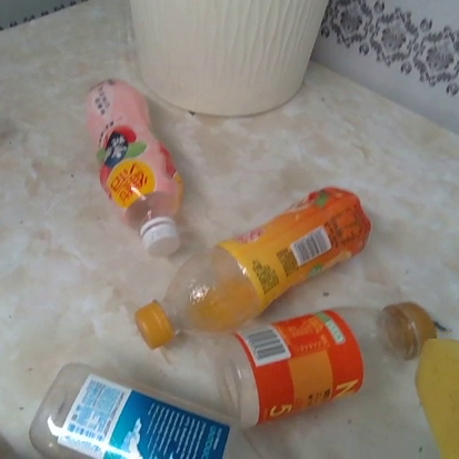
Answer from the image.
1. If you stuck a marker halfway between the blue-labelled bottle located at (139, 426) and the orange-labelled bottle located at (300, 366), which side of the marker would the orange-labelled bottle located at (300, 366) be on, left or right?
right
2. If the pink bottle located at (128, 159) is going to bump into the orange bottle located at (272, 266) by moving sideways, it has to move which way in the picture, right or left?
right
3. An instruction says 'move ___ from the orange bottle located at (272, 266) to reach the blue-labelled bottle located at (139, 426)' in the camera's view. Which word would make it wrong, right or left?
right
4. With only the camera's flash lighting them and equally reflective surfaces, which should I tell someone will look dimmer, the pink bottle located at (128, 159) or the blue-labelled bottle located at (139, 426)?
the pink bottle
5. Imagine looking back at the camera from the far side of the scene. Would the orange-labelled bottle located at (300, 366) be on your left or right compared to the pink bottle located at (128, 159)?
left
